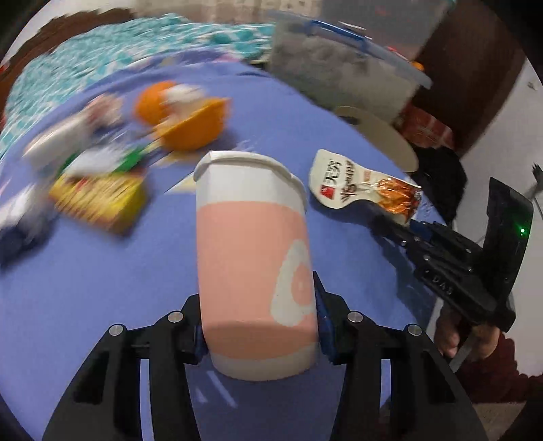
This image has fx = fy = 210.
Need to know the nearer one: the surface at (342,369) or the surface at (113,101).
The surface at (342,369).

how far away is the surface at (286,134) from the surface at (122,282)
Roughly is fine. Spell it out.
Ten inches.

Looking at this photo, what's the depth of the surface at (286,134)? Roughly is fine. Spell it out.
Ten inches.

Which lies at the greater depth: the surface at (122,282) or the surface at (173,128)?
The surface at (173,128).

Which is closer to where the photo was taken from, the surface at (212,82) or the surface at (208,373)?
The surface at (208,373).

